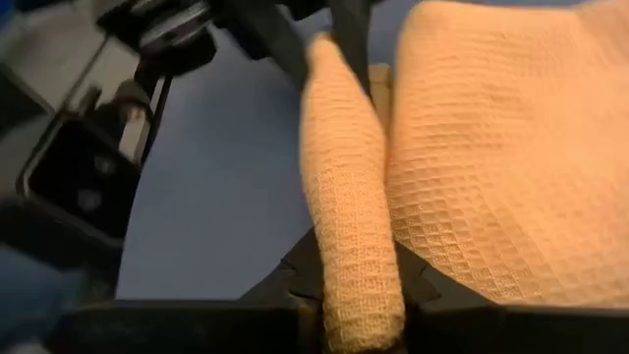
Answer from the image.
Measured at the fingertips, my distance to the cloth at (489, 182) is 2.0 in.
